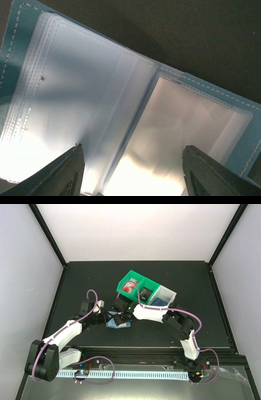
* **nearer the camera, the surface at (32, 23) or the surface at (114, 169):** The surface at (32, 23)
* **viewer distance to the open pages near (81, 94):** 3.7 in
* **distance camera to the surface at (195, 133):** 4.0 in
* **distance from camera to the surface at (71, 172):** 3.2 in
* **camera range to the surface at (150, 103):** 4.0 in
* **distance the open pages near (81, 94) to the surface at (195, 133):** 3.0 in
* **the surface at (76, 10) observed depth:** 4.6 in
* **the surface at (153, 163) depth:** 4.2 in
